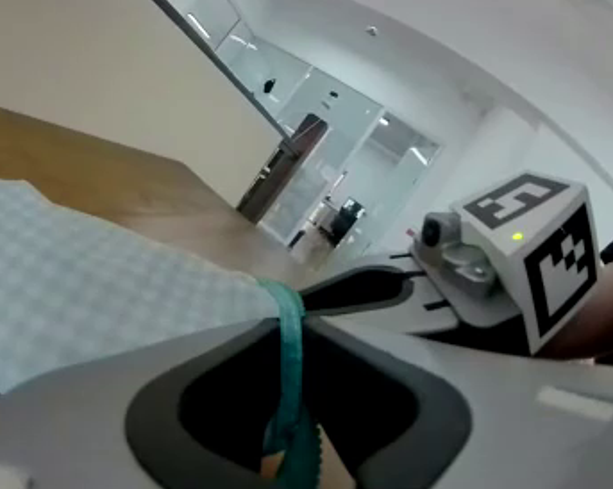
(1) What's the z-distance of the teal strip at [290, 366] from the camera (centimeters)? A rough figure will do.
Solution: ~11cm
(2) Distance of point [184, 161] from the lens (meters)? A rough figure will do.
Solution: ~0.66m
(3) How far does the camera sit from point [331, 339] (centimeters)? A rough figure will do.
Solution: ~9cm
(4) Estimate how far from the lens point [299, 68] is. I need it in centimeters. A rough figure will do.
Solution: ~339cm
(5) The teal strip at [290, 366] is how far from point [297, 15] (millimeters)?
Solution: ~4658mm
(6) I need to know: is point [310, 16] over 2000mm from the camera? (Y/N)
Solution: Y
